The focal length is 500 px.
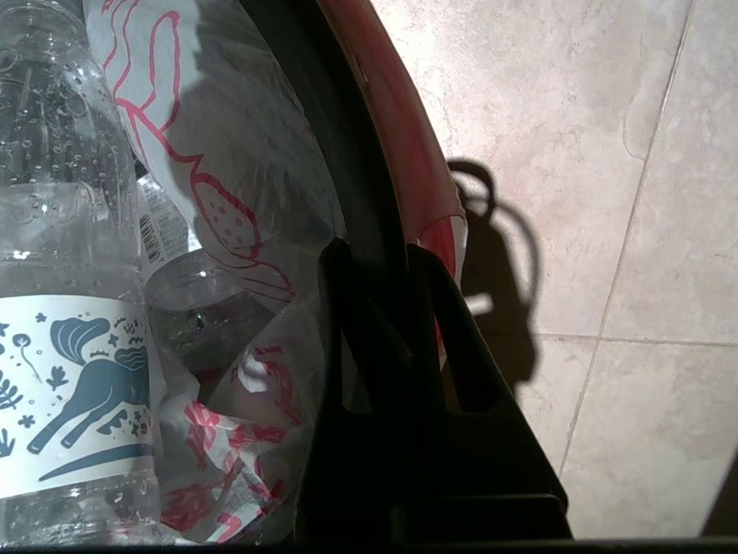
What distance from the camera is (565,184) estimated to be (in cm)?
39.1

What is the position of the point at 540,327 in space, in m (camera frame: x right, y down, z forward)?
(0.151, 0.044, 0.438)

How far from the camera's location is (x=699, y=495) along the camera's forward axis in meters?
0.525

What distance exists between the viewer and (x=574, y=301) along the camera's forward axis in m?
0.430

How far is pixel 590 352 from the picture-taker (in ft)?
1.478

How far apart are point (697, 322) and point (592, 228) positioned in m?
0.143

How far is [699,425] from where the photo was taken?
489 millimetres

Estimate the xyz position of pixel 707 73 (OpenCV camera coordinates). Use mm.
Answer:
(248, -149, 364)

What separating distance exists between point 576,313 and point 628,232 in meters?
0.080

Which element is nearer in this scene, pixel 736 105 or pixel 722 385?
pixel 736 105

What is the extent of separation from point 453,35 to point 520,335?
252 millimetres

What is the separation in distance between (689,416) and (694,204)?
0.217m

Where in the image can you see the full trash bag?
(223, 145)

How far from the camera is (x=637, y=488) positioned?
0.516m

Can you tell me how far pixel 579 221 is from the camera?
1.322ft

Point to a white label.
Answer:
(27, 408)

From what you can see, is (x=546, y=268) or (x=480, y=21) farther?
(x=546, y=268)

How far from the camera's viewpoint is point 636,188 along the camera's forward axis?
0.395 metres

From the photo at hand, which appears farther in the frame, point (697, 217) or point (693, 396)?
point (693, 396)
